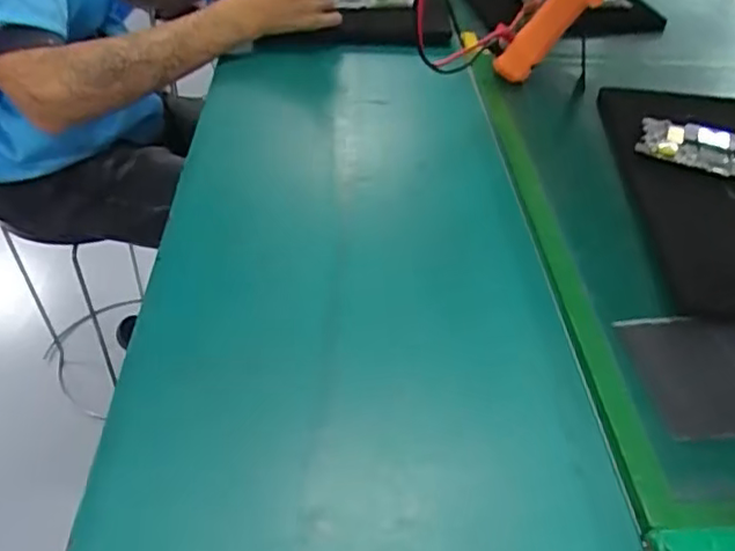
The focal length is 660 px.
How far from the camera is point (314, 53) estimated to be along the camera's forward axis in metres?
0.730

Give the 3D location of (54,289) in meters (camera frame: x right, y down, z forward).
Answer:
(-0.581, 0.027, 1.254)

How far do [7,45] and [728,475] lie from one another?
26.62 inches

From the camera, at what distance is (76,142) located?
2.817 ft

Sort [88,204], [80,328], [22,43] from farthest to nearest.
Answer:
[80,328] → [88,204] → [22,43]

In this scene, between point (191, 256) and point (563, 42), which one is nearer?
point (563, 42)

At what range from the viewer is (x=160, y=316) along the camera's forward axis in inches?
38.45

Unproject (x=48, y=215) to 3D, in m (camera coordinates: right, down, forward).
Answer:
(-0.421, -0.079, 0.890)

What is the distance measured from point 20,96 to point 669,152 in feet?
1.974

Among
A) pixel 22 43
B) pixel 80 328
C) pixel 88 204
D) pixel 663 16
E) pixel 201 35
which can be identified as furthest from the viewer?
pixel 80 328

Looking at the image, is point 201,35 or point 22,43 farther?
point 201,35

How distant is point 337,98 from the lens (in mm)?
680

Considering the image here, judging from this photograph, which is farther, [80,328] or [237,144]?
[80,328]

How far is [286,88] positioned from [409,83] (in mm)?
127

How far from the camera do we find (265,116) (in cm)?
68.7

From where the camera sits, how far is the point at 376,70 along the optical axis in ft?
2.356

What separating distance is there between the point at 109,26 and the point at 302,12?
1.016 feet

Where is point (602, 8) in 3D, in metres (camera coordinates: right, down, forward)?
(0.253, -0.287, 0.701)

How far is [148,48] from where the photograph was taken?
2.192ft

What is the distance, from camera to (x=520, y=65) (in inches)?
26.14

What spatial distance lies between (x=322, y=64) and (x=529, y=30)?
220mm

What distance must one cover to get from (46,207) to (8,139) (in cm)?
10.4

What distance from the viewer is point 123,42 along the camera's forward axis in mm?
660
